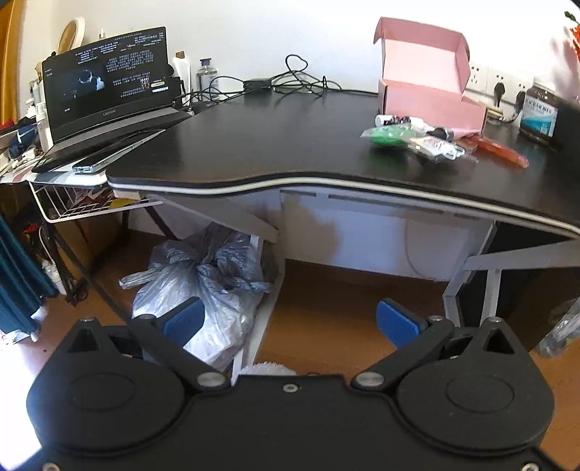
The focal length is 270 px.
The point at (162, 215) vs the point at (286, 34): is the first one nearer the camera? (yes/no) No
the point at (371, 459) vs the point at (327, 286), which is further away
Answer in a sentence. The point at (327, 286) sits farther back.
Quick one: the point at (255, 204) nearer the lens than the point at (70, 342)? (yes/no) No
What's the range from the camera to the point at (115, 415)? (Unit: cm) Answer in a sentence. I'd estimate 3.9 centimeters.
